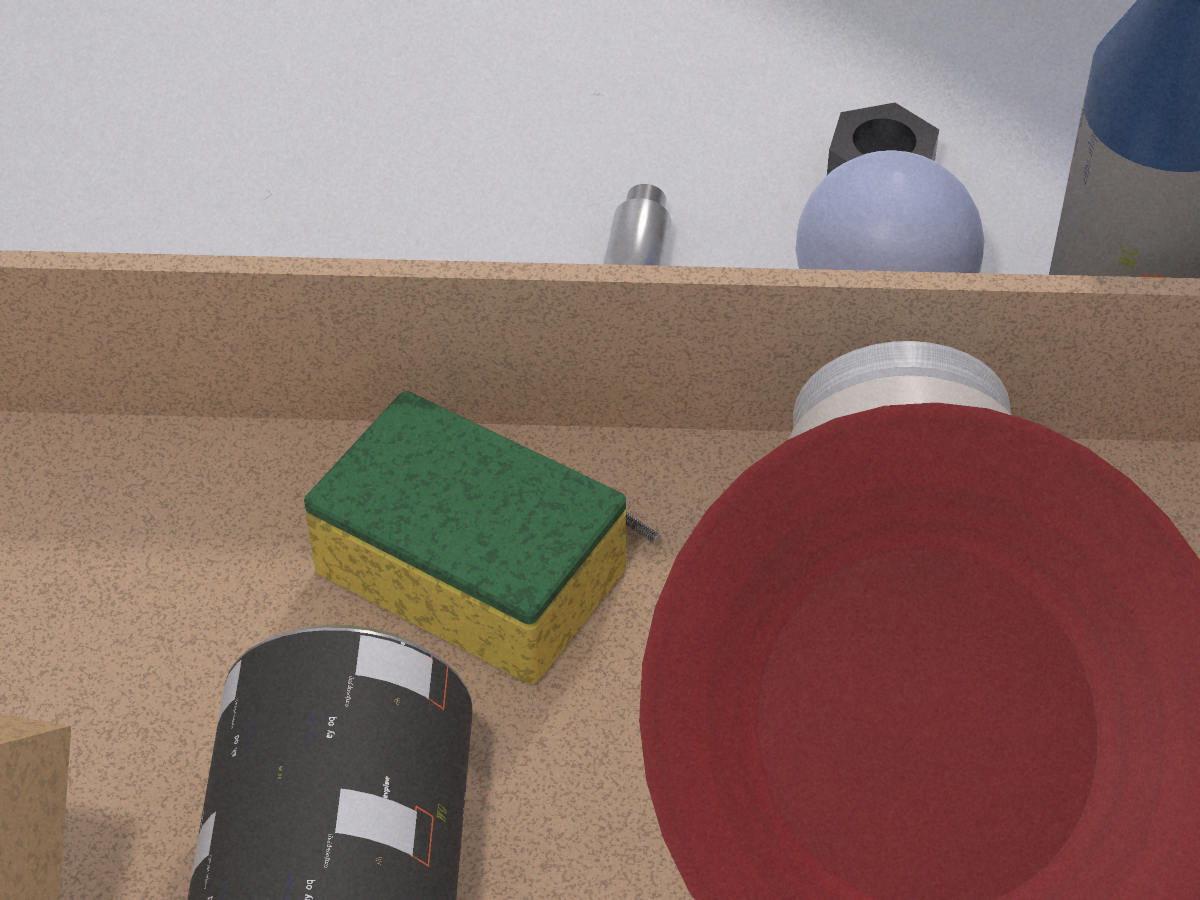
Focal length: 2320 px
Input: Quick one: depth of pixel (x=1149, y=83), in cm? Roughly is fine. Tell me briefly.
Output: From the lens, pixel (x=1149, y=83) is about 73 cm away.
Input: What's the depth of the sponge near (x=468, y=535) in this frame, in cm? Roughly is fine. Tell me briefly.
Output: The sponge near (x=468, y=535) is at a depth of 73 cm.
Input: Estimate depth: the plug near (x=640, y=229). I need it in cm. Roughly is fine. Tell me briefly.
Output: The plug near (x=640, y=229) is at a depth of 85 cm.
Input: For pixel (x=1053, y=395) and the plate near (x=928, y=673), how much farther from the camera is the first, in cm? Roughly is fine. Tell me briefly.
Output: With the plate near (x=928, y=673) set to zero depth, pixel (x=1053, y=395) sits at 13 cm.
